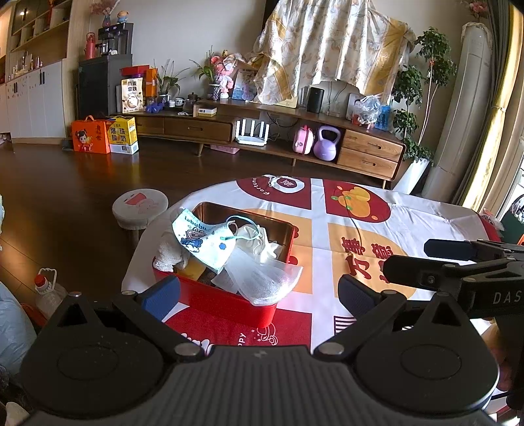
[request] With a horizontal ruler's zero at the left edge of the photo, which has the larger reading, the purple kettlebell or the limp face mask?
[reply] the purple kettlebell
[request] Working leftmost-first in the camera view, which should be grasped before the other, the limp face mask or the purple kettlebell?
[reply] the limp face mask
